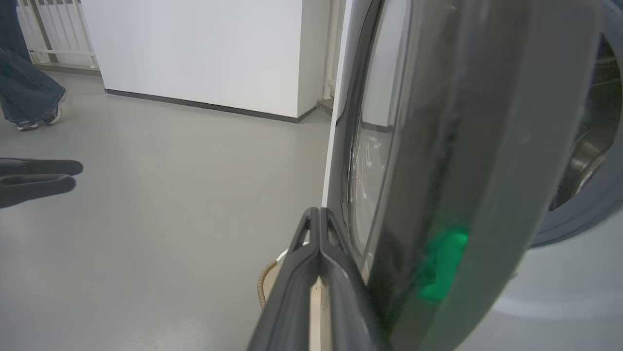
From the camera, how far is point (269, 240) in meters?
0.716

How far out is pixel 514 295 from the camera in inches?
10.71

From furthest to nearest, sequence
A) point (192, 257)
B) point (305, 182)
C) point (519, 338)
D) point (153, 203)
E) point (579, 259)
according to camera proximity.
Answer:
point (305, 182) > point (153, 203) > point (192, 257) > point (519, 338) > point (579, 259)

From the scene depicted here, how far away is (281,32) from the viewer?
1.343 meters

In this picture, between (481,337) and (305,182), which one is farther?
(305,182)

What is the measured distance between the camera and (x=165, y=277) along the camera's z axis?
574mm

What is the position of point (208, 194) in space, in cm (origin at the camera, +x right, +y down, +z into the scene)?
(-37.5, 7.9, 87.6)

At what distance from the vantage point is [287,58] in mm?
1391

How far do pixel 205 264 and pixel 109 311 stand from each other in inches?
8.25

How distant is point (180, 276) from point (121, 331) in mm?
150

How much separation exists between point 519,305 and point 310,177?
848mm

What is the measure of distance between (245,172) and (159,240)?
44.1 centimetres

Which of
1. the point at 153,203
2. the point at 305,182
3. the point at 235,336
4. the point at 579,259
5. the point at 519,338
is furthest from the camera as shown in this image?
the point at 305,182

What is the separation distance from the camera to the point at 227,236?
0.711m

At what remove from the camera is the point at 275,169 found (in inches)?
42.96

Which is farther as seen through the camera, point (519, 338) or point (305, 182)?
point (305, 182)

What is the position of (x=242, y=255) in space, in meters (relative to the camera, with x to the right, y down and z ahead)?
(-0.189, 0.226, 0.658)

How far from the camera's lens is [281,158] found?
3.897 feet

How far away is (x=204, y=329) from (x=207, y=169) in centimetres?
68.7

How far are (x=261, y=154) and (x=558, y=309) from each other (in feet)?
3.651

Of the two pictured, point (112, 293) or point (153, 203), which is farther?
point (153, 203)

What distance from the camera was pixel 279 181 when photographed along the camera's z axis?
1.012m

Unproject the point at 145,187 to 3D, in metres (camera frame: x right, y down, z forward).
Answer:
(-0.596, 0.053, 0.853)
